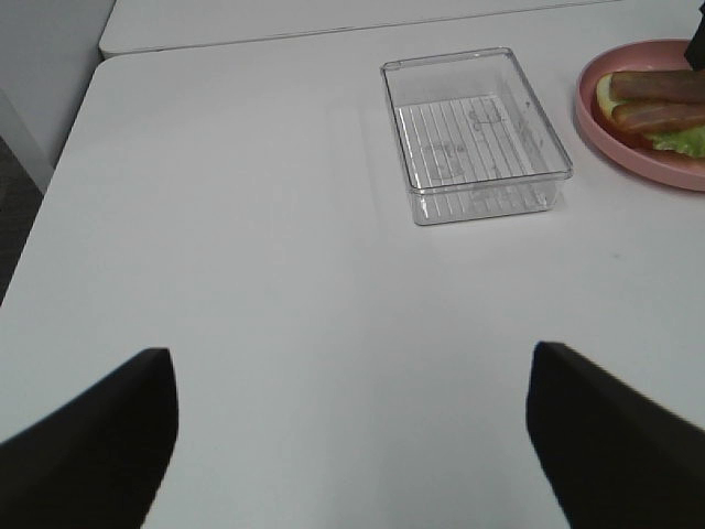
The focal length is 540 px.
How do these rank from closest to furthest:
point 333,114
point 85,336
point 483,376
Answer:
point 483,376 → point 85,336 → point 333,114

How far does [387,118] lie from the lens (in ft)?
1.898

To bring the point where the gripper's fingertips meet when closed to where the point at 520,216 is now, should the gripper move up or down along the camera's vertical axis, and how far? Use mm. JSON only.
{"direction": "up", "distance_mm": 52}

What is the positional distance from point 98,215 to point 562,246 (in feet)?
1.367

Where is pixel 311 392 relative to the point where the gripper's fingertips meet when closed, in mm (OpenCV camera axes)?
(-28, 75, 261)

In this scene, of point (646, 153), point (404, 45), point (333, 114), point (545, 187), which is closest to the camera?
point (545, 187)

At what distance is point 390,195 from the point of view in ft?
1.652

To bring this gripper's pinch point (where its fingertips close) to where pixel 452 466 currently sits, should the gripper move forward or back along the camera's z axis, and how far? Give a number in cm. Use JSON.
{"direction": "forward", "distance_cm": 22.2}

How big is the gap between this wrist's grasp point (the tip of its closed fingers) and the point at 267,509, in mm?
257

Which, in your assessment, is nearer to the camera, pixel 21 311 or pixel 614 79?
pixel 21 311

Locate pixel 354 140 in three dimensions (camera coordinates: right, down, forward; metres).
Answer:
(0.004, -0.102, 0.558)

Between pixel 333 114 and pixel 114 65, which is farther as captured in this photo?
pixel 114 65

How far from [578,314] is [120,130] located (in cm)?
49.2

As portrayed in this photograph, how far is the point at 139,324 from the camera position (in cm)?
43.0

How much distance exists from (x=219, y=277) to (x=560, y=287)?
0.274m

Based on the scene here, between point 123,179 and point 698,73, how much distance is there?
0.559 m

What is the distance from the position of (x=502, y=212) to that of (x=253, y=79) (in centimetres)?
34.0

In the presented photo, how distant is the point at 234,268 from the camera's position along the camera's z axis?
460mm

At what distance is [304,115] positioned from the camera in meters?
0.591

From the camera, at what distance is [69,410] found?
9.0 centimetres

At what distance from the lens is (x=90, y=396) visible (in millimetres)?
94

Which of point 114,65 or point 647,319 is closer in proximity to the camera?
point 647,319

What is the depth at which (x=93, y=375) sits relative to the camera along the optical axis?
40.4 centimetres

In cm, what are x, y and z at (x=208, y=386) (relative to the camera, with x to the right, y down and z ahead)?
(-10.2, 10.5, 39.1)

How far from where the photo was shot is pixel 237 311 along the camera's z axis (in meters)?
0.432

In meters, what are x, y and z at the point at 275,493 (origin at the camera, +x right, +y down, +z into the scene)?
(-0.046, 0.157, 0.341)

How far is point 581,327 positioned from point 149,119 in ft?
1.586
